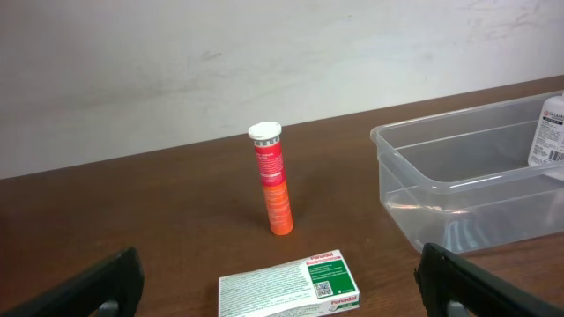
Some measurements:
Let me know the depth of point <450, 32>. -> I'd say 23.5 inches.
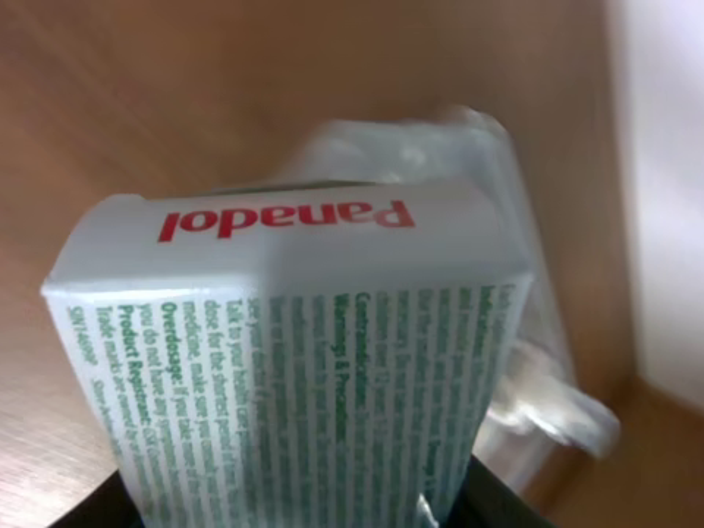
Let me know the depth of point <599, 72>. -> I'd say 19.3 inches.
